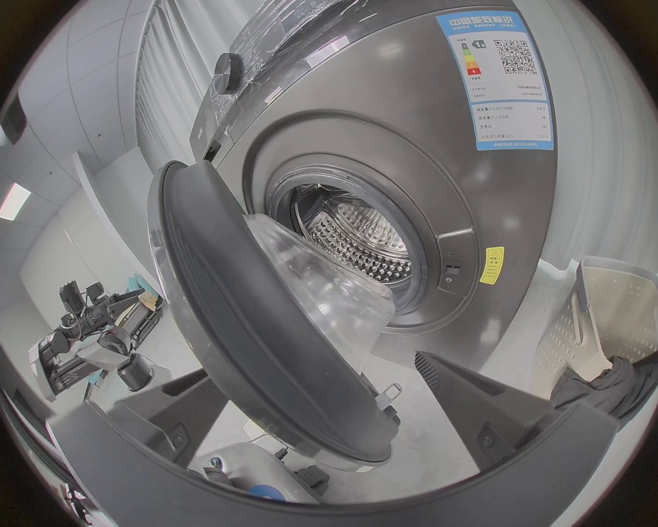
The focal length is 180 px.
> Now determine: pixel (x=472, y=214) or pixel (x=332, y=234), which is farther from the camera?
Pixel (x=332, y=234).
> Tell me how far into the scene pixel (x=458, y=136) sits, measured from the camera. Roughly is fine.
Approximately 0.10 m.
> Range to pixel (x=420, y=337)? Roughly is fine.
Approximately 0.33 m.
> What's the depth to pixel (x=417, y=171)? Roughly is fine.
Approximately 0.15 m.
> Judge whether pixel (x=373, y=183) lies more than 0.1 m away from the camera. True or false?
True.
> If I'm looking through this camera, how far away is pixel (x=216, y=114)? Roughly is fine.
Approximately 0.20 m.
